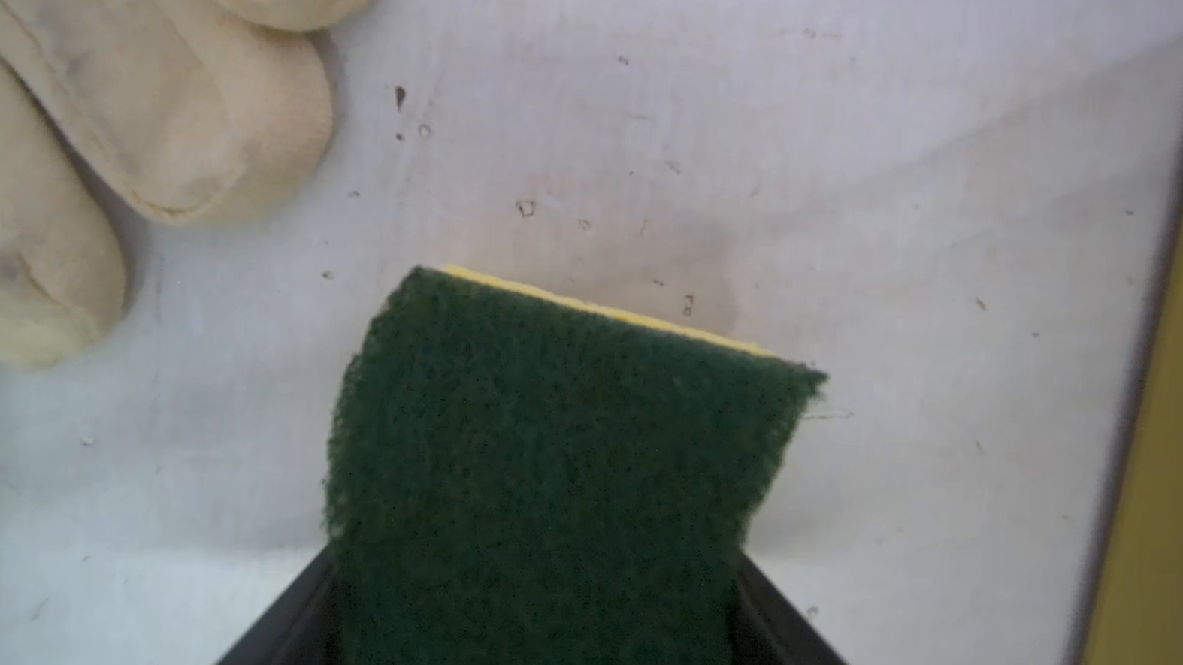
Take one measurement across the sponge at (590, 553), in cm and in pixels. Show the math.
True size: about 6.2 cm
Edges: (328, 485), (733, 590)
Apparent size = sqrt((733 - 328)^2 + (590 - 485)^2) = 418 px
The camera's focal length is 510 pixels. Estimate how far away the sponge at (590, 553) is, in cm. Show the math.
Depth = focal length * true size / apparent size = 510 * 6.2 / 418 = 7.6 cm
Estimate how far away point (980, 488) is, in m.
0.108
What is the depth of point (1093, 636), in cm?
10.7
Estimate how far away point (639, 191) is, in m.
0.099
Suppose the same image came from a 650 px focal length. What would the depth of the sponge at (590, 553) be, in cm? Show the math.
Depth = focal length * true size / apparent size = 650 * 6.2 / 418 = 9.6 cm
